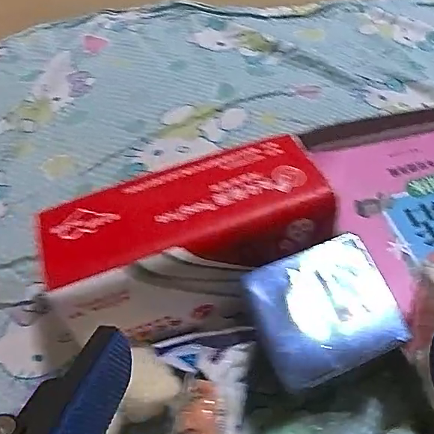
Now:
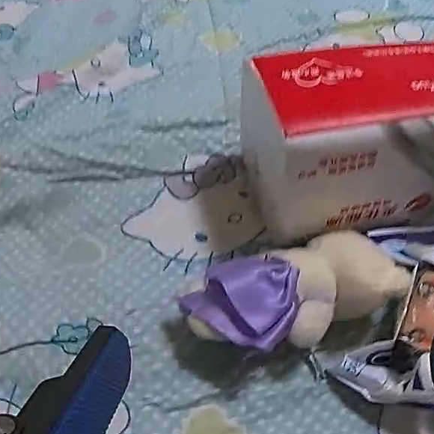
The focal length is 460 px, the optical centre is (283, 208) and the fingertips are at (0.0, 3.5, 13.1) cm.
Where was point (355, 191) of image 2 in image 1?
[130, 317]
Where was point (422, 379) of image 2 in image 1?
out of view
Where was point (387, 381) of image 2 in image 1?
out of view
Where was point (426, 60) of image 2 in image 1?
[186, 184]
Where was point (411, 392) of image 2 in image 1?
out of view
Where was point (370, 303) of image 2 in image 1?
[146, 411]
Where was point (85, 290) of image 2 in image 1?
out of view
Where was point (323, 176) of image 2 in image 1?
[91, 313]
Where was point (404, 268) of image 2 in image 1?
[179, 376]
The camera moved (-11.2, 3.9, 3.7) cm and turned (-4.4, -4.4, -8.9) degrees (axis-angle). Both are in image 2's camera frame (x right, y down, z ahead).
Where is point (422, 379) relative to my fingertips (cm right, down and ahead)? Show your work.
Match in image 1: out of view, so can't triangulate
Estimated depth ≈ 18.6 cm
Right of the camera ≈ 6.1 cm
Down from the camera ≈ 7.5 cm
Offset = (right, down, depth) - fingertips = (6.1, 7.5, 18.6) - (0.0, 3.5, 13.1) = (6.1, 4.0, 5.5) cm
Between the fingers? no
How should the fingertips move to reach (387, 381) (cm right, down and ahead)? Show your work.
Match in image 1: out of view, so can't triangulate
Estimated depth ≈ 19.9 cm
Right of the camera ≈ 4.8 cm
Down from the camera ≈ 8.0 cm
Offset = (right, down, depth) - fingertips = (4.8, 8.0, 19.9) - (0.0, 3.5, 13.1) = (4.8, 4.5, 6.8) cm
Between the fingers? no
